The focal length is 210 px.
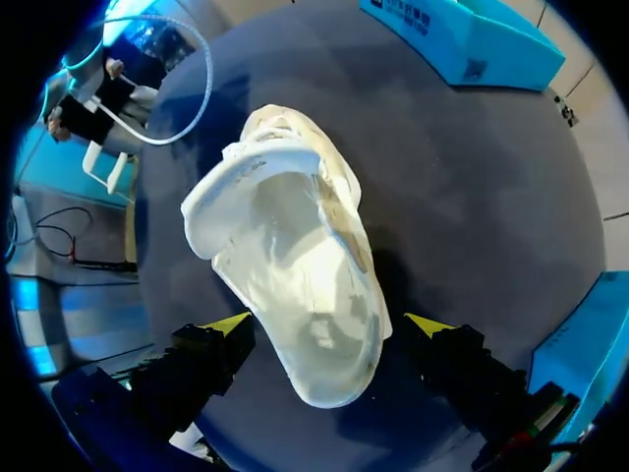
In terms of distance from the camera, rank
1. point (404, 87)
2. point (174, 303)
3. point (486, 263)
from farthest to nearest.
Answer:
point (174, 303) > point (404, 87) > point (486, 263)

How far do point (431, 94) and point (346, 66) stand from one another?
13.8cm

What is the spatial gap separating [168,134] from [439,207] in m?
0.518

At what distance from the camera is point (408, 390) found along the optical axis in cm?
18.9

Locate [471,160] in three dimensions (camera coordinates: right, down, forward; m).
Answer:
(0.174, -0.099, 0.195)

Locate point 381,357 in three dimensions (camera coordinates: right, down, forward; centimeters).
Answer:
(5.9, 12.9, 20.0)

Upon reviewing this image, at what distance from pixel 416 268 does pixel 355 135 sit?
168 millimetres

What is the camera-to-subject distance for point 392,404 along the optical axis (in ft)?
0.624

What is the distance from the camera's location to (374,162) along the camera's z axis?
21.7cm

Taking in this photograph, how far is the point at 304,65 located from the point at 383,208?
0.917 ft

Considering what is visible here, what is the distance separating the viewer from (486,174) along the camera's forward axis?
0.190 m

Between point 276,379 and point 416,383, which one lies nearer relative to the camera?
point 416,383

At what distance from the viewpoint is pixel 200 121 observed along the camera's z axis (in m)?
0.281

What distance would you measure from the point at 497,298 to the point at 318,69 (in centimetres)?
40.8

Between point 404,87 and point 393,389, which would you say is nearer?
point 393,389

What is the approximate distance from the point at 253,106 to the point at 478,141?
0.330 metres

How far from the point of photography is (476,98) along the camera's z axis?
0.195 meters

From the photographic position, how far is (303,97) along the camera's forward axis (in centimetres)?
24.2

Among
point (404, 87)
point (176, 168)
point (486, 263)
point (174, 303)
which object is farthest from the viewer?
point (176, 168)

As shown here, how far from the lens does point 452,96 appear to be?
202mm

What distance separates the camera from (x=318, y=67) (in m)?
0.244

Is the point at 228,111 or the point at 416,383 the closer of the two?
the point at 416,383

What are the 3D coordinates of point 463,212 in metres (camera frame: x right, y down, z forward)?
(0.150, -0.032, 0.195)
